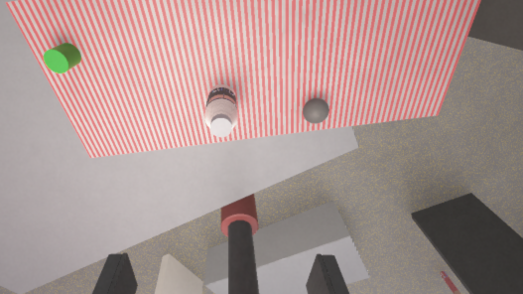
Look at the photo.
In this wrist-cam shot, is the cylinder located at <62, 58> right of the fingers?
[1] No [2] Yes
1
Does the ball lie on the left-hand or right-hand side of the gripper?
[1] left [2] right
2
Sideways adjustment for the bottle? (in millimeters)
5 mm to the left.
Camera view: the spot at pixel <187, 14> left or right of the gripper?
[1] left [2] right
1
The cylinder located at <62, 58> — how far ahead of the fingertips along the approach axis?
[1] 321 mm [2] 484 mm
1
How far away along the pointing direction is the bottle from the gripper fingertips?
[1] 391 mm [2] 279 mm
2
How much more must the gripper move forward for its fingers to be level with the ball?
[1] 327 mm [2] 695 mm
1
